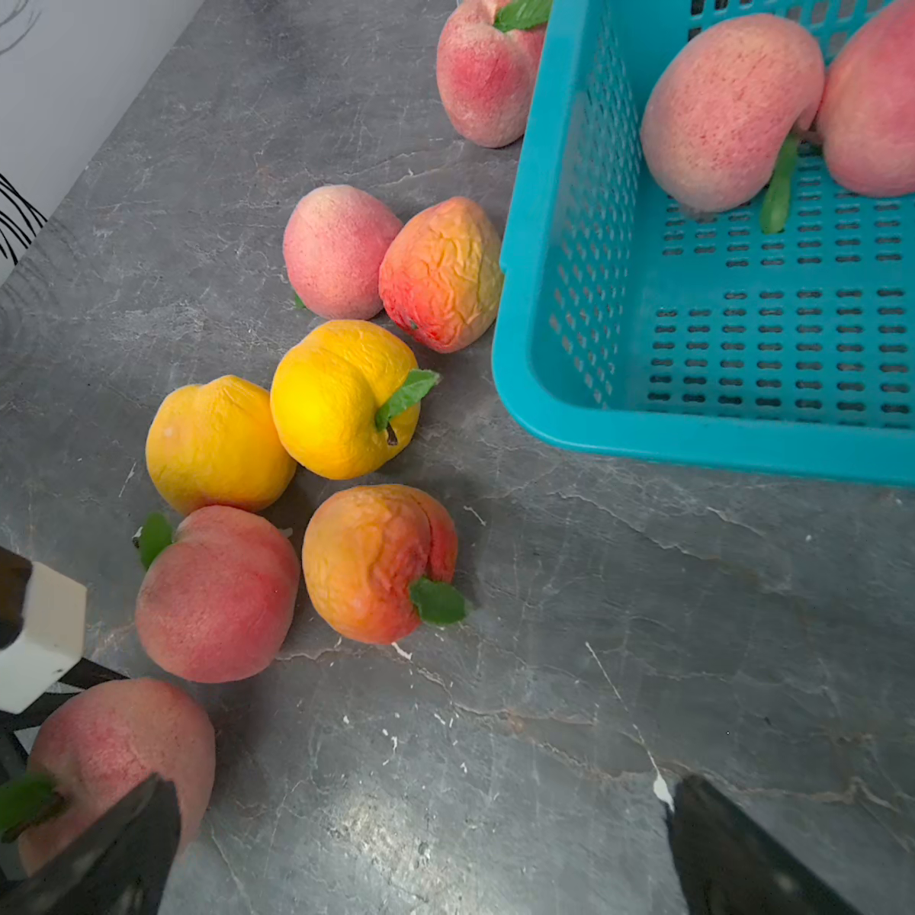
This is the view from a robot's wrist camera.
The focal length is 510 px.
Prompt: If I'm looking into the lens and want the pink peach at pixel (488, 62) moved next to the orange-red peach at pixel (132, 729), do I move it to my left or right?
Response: right

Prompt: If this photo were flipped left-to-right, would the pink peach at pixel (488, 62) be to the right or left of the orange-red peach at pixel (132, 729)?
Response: left

